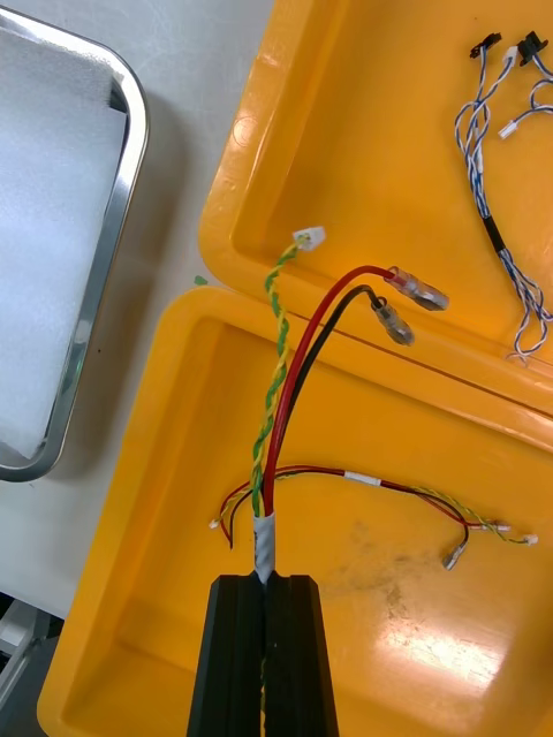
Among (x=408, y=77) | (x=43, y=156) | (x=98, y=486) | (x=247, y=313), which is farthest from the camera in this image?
(x=98, y=486)

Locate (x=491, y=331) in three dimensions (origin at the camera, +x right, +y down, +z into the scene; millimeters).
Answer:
(128, -21, 259)

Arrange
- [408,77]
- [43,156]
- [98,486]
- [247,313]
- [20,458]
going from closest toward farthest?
[247,313], [408,77], [43,156], [20,458], [98,486]

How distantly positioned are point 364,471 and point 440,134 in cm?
19.8

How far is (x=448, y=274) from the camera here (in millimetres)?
255

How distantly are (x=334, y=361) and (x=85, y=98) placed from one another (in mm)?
209

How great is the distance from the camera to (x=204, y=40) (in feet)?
0.81

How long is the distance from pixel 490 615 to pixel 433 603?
0.04 meters

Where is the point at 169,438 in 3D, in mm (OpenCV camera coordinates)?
(-61, 44, 286)

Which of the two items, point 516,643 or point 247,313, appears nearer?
point 247,313

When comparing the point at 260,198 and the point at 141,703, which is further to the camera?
the point at 141,703

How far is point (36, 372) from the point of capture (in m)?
0.29

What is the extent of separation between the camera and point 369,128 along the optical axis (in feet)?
0.80

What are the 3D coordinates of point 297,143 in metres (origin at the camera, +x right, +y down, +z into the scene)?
(0.017, -0.124, 0.250)

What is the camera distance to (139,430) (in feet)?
0.75

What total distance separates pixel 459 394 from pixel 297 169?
149 mm

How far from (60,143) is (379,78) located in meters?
0.18

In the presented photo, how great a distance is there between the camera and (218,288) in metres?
0.21

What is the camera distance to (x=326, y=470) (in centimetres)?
28.7

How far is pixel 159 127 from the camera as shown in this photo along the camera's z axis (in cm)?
26.0

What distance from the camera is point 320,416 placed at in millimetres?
282

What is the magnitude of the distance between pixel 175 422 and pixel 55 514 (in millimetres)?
126
